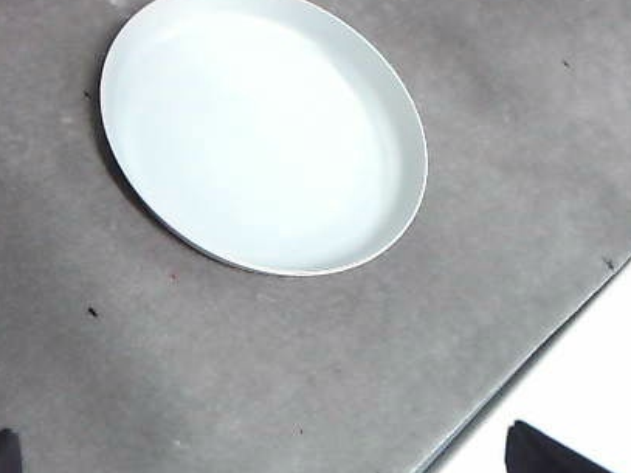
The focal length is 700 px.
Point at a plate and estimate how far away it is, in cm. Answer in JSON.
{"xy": [262, 126], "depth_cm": 39.8}
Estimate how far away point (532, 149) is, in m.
0.471
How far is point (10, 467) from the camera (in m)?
0.118
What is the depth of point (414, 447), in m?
0.354
